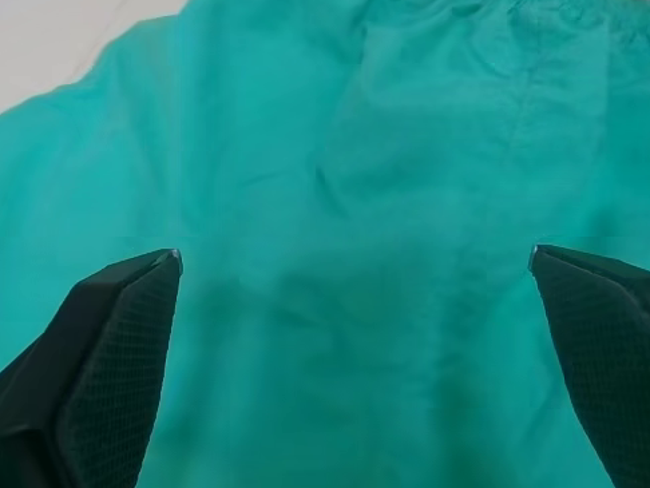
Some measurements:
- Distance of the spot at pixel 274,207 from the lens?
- about 7.2 inches
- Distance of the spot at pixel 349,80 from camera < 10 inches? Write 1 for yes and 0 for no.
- 1
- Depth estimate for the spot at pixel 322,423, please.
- about 6.2 inches
